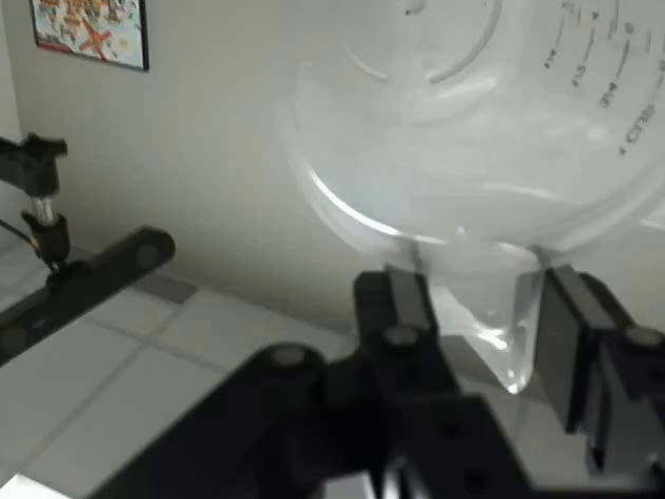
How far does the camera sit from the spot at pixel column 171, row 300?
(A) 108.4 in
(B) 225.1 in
A
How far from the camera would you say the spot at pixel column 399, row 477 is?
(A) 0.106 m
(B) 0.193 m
A
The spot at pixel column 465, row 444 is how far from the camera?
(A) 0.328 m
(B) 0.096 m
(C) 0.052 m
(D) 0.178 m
B
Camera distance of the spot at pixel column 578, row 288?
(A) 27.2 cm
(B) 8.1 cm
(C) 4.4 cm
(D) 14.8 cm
D
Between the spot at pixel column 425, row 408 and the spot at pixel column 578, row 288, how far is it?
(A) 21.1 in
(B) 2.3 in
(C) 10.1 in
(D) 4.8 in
B
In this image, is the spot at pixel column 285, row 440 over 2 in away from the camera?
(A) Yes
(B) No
A
